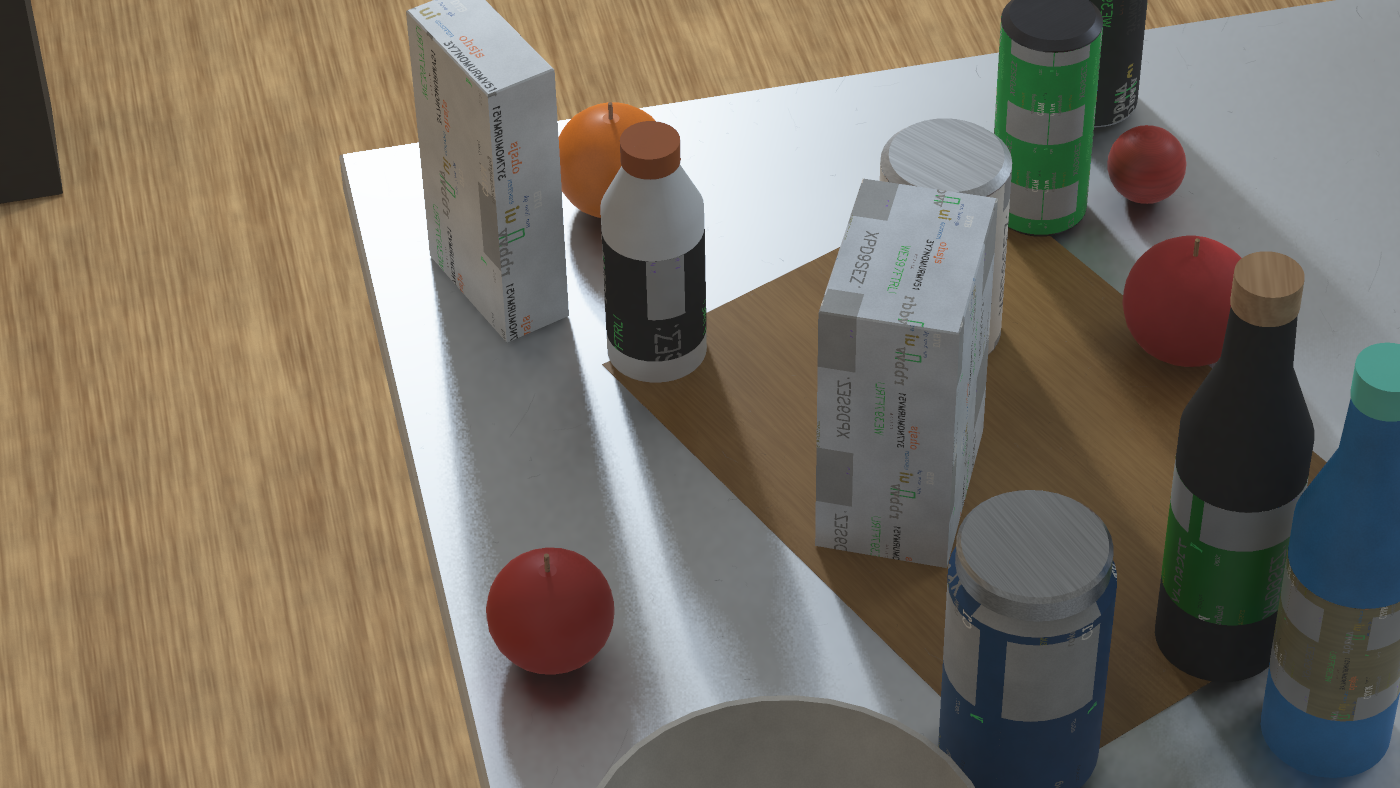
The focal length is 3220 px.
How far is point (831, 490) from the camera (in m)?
1.557
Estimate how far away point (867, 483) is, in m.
1.547
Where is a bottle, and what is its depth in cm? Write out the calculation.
Location: (654, 259)
Edge pixels: (602, 254), (704, 249)
Span in the image = √((704 - 602)² + (254 - 249)²) = 102 px
Actual span ≈ 5.1 cm
Distance = focal length · actual span / span in the image = 3220 · 5.1 / 102 = 161.0 cm
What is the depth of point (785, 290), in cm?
172.3
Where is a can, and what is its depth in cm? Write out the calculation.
Location: (1048, 109)
Edge pixels: (995, 114), (1094, 120)
Span in the image = √((1094 - 995)² + (120 - 114)²) = 99 px
Actual span ≈ 5.3 cm
Distance = focal length · actual span / span in the image = 3220 · 5.3 / 99 = 172.4 cm
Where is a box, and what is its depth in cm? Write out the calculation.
Location: (903, 371)
Edge pixels: (889, 557), (912, 186)
Span in the image = √((912 - 889)² + (557 - 186)²) = 372 px
Actual span ≈ 18.3 cm
Distance = focal length · actual span / span in the image = 3220 · 18.3 / 372 = 158.4 cm
